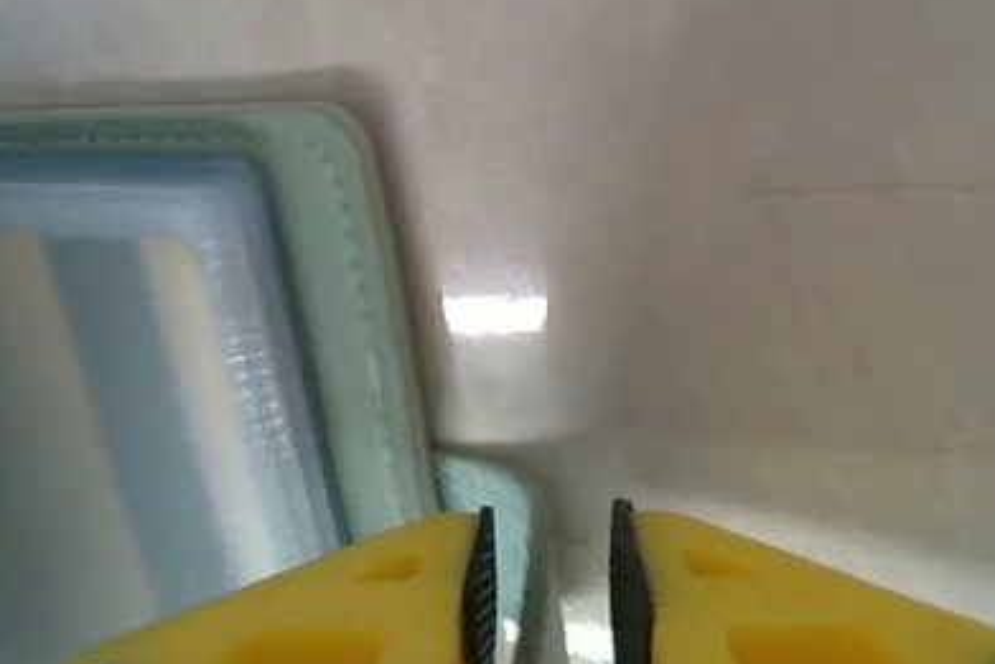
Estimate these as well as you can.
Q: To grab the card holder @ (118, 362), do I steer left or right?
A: left
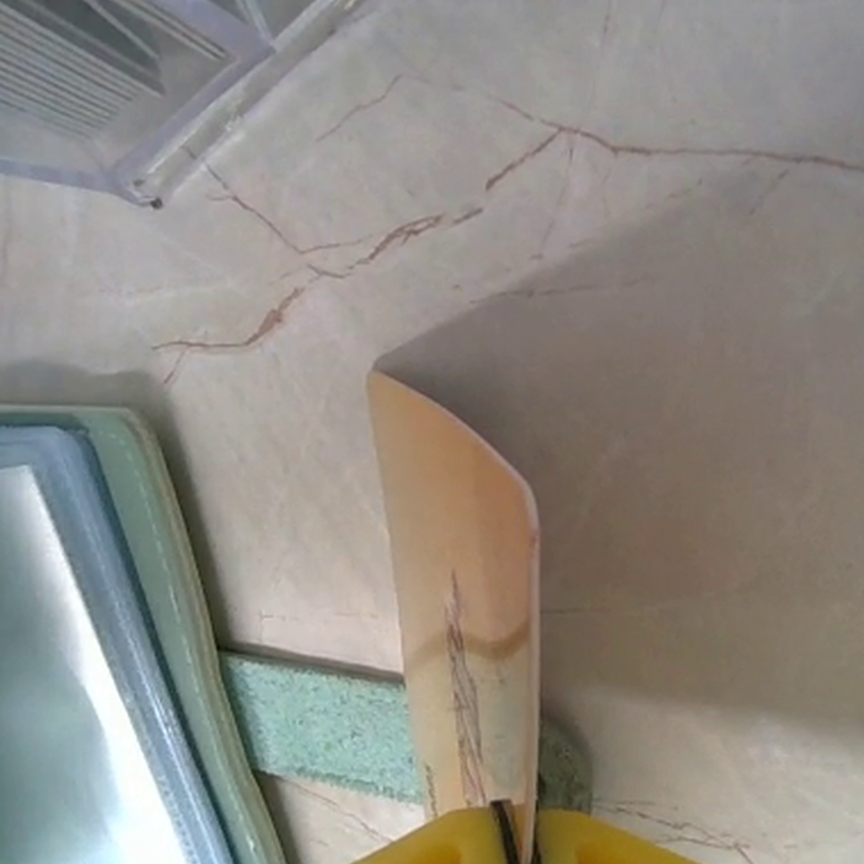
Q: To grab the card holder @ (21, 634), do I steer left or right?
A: left
